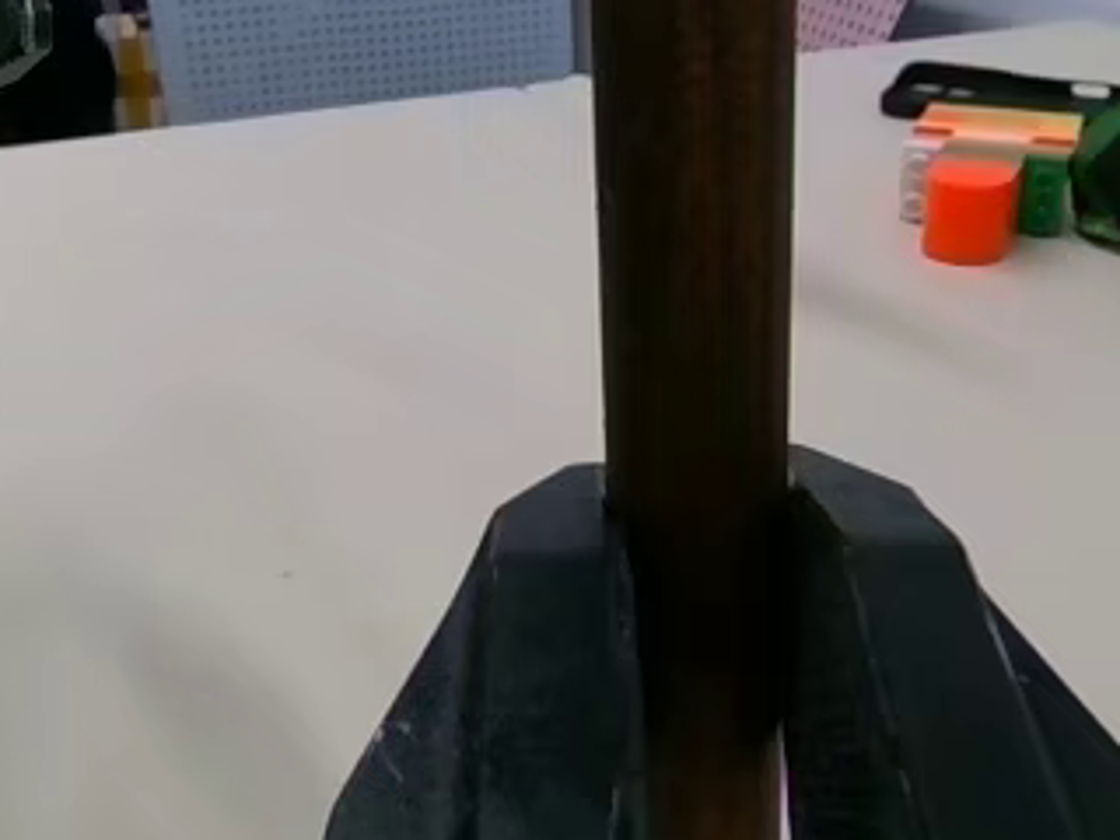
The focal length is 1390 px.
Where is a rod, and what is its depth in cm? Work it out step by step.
Pixel: (694, 64)
Opposite edges: (603, 378), (789, 378)
Span in pixels = 789 − 603 = 186 px
Real span ≈ 1.1 cm
Distance = focal length × real span ÷ span in pixels = 1390 × 1.1 ÷ 186 = 8.2 cm
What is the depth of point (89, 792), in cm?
26.7
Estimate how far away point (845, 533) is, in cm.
8.2
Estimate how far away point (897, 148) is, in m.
0.632
